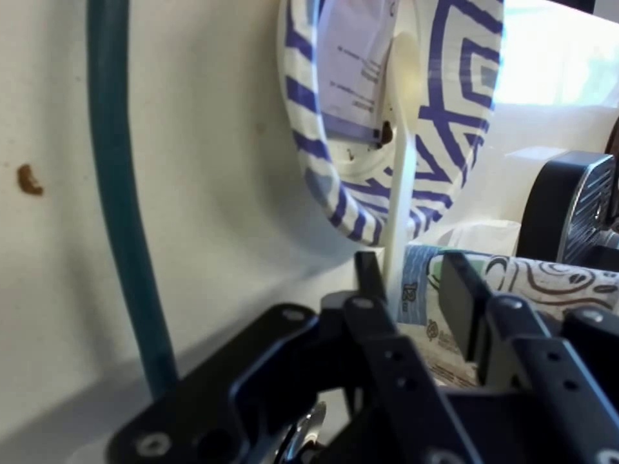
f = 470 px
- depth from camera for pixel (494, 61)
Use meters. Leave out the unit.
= 0.213
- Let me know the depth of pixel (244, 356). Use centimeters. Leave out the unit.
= 10.4
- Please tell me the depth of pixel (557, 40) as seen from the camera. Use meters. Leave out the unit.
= 0.394
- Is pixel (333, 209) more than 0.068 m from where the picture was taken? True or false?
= True
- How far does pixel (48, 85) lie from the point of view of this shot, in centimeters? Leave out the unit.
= 11.3
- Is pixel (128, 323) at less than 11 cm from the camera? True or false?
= False
